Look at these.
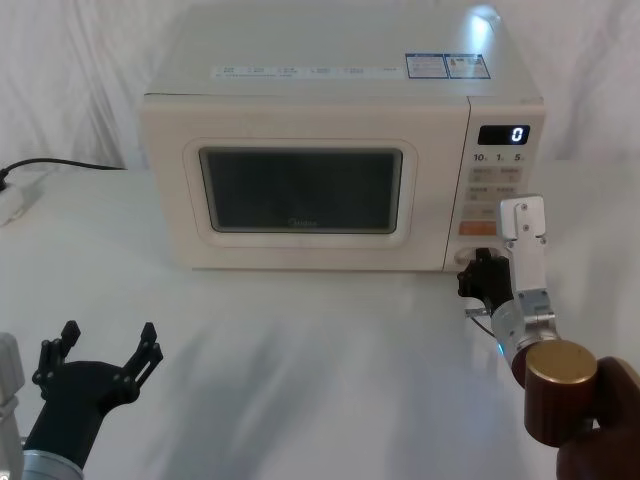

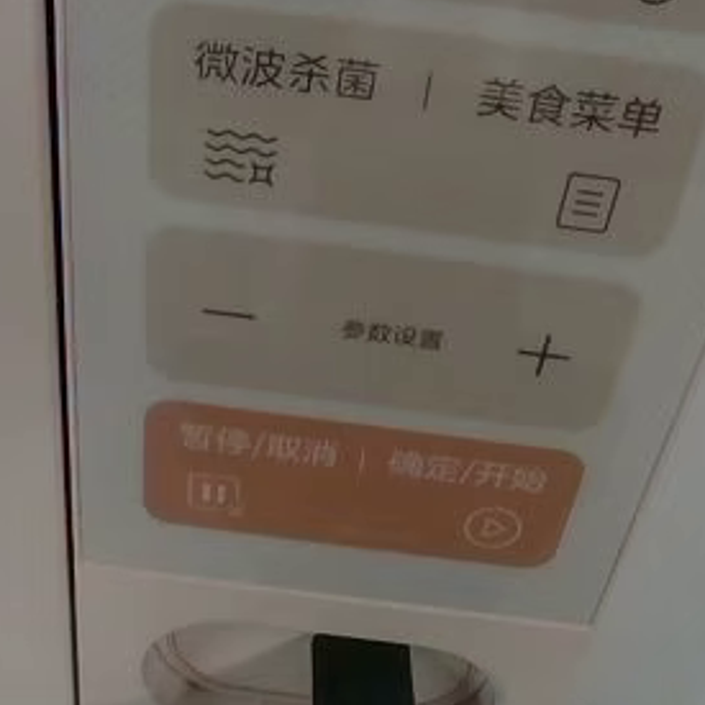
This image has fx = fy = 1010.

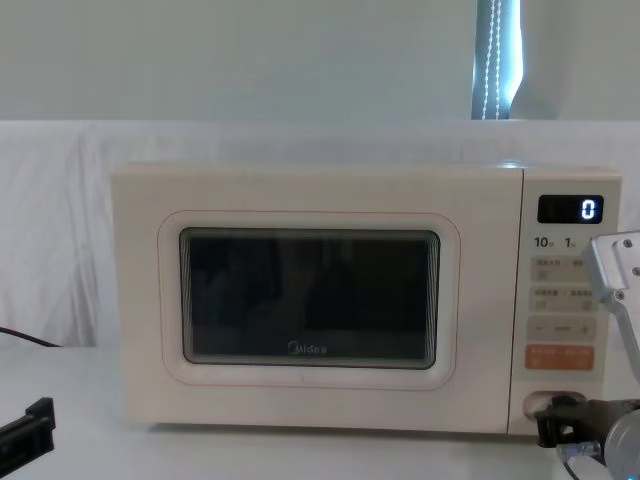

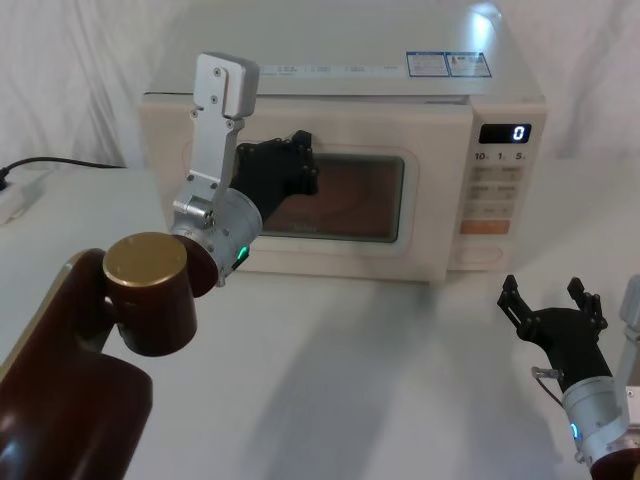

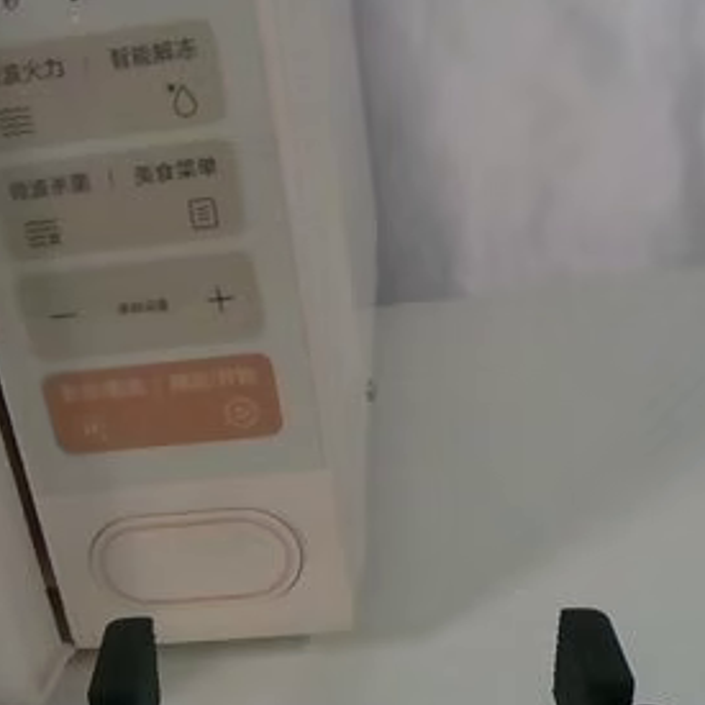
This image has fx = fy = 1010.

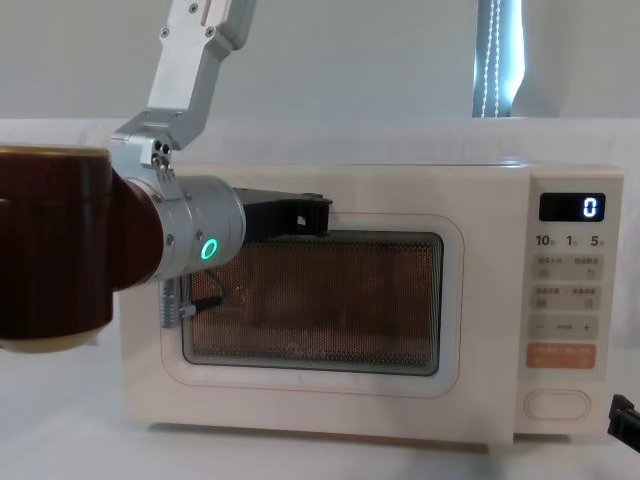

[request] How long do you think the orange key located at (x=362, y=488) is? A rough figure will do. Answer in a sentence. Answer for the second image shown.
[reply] It's about 58 millimeters long.
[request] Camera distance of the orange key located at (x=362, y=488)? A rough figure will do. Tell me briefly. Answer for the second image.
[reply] Roughly 137 millimeters from the viewpoint.
